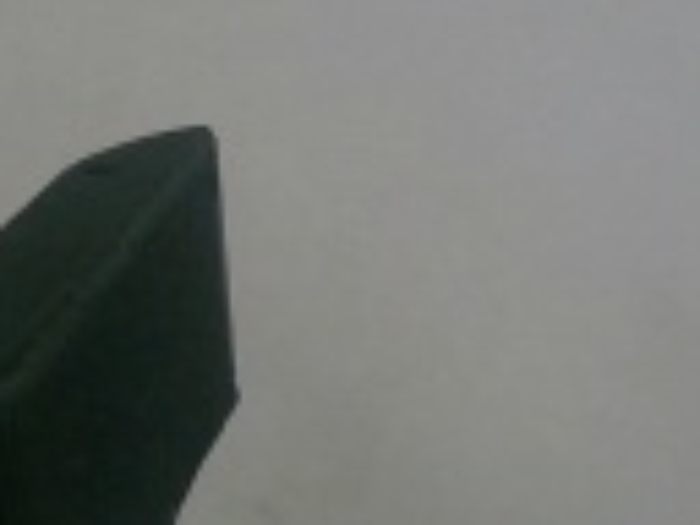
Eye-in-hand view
**Question:** Tell me the distance from the viewpoint to the point at (x=281, y=440). [mm] A rough figure will do.
**Answer:** 197

**Question:** What distance is the point at (x=391, y=462) from the camera at? [mm] A rough figure will do.
**Answer:** 195

**Question:** What depth does the camera see the point at (x=8, y=440) at? [mm] A rough figure will do.
**Answer:** 67

**Question:** Compute the depth of the point at (x=51, y=314) in camera coordinates. [mm] A rough figure will do.
**Answer:** 73

**Question:** Depth reading at the point at (x=533, y=243)? [mm] A rough figure will do.
**Answer:** 222

**Question:** If you stretched a string from the point at (x=51, y=314) straight to the point at (x=391, y=462), how long would it be? [mm] A rough figure will do.
**Answer:** 127

